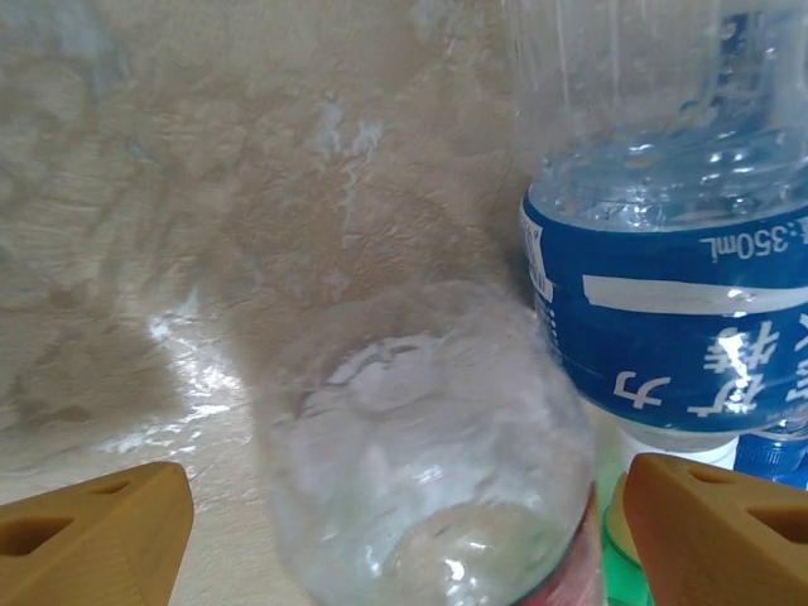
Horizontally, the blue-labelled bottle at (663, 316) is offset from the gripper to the right.
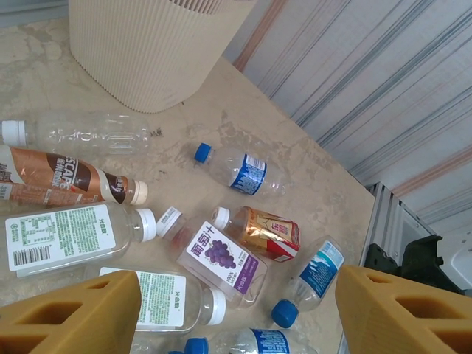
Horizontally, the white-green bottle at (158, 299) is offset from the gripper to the left.
